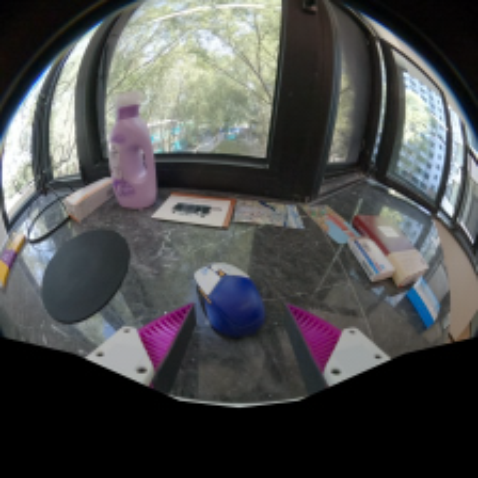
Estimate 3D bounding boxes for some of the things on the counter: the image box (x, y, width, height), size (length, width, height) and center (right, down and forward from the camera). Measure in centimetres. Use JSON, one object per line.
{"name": "blue computer mouse", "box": [194, 262, 71, 75], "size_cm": [10.1, 5.9, 4.2], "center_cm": [-1.5, 6.9, 21.1]}

